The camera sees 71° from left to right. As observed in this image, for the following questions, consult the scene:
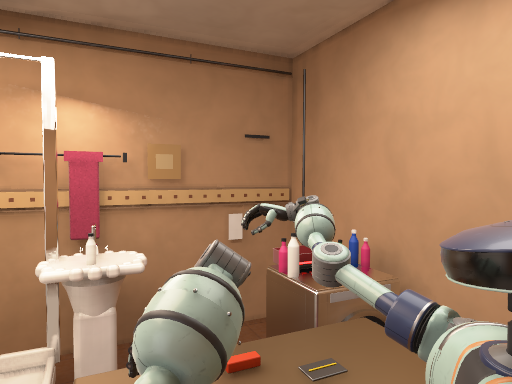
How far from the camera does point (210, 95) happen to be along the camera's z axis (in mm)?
3353

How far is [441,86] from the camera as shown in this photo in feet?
7.077

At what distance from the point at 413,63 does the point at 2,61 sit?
116.35 inches

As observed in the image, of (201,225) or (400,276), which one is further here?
(201,225)

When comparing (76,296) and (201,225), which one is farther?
(201,225)

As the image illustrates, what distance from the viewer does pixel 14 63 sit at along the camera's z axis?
8.832 ft

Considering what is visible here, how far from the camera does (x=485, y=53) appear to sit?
1.916 m

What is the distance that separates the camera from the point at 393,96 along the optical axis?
8.191 ft

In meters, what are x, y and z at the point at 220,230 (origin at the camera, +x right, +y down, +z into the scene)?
(-0.345, 0.374, 3.450)

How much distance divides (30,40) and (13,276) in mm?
1822

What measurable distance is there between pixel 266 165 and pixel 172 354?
10.819ft

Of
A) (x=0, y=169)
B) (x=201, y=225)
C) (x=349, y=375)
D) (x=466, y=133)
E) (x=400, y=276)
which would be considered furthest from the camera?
(x=201, y=225)

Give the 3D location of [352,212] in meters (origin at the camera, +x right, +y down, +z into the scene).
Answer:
(0.789, 0.168, 2.904)

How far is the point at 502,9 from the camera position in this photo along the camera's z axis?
183.4 centimetres

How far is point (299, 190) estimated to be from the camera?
3.631 meters

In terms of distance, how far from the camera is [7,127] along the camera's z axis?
2690 mm

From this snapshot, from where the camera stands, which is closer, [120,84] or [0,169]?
[0,169]

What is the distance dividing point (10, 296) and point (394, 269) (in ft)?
9.494

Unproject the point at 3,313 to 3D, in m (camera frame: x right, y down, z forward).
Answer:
(-1.937, 0.932, 2.726)

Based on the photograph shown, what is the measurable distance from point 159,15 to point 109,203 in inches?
61.18

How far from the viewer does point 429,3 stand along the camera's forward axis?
2.224 metres

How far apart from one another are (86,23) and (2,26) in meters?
0.581

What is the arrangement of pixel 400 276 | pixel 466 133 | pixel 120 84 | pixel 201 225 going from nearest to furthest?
pixel 466 133
pixel 400 276
pixel 120 84
pixel 201 225
